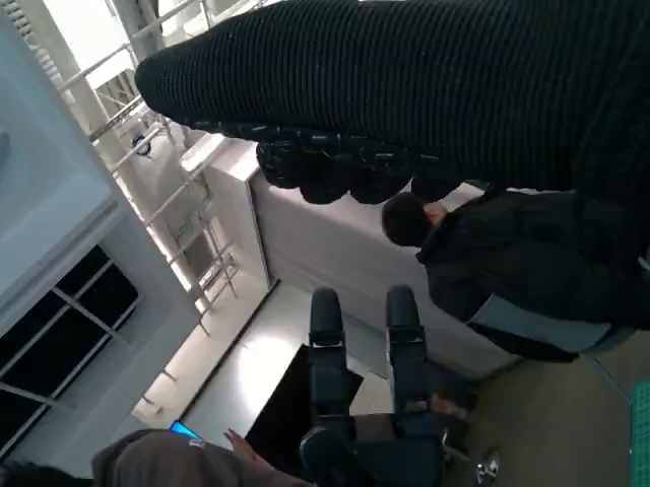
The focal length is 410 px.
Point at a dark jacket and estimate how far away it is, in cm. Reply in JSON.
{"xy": [556, 254], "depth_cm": 103.9}
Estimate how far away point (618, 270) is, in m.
0.991
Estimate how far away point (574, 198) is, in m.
1.085
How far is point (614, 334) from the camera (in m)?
1.124
